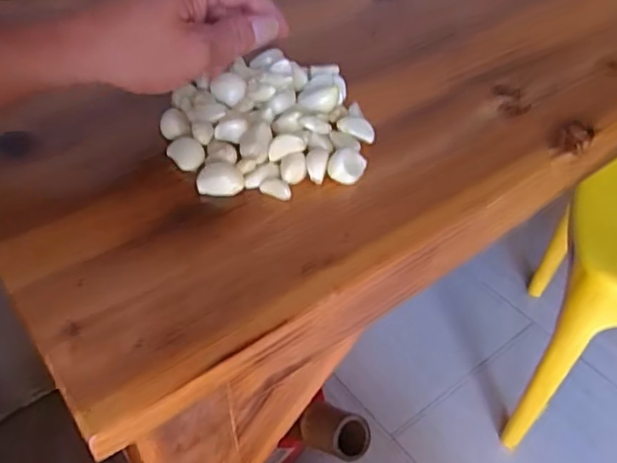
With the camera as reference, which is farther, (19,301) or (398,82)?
(398,82)

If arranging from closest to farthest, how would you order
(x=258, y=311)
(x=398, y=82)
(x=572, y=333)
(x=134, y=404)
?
1. (x=134, y=404)
2. (x=258, y=311)
3. (x=398, y=82)
4. (x=572, y=333)

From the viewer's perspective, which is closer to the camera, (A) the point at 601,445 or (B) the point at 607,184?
(B) the point at 607,184

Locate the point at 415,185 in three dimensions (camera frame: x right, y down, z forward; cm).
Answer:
(6.8, -3.0, 38.8)

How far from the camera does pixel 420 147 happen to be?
41.8 cm

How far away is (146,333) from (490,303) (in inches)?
43.54

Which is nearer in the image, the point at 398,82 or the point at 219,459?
the point at 219,459

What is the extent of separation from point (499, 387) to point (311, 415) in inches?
23.26

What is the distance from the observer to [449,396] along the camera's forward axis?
1148 millimetres

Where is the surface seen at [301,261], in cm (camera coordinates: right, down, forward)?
(-0.4, 1.7, 34.0)

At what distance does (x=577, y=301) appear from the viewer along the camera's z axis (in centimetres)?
80.8

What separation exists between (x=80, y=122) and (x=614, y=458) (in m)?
1.06

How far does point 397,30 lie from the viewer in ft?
1.81

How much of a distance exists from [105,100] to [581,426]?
1.02 m

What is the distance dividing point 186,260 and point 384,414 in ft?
2.83

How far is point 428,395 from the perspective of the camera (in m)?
1.15

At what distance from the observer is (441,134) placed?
0.43 m

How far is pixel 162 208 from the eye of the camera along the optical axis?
0.37m

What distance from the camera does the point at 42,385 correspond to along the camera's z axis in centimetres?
110.3

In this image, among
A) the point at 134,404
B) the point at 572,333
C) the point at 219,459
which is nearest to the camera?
the point at 134,404

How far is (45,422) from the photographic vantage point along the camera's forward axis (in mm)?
1099

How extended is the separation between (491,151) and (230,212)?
182 mm

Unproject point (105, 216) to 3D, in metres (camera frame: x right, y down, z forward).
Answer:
(-0.124, -0.009, 0.371)
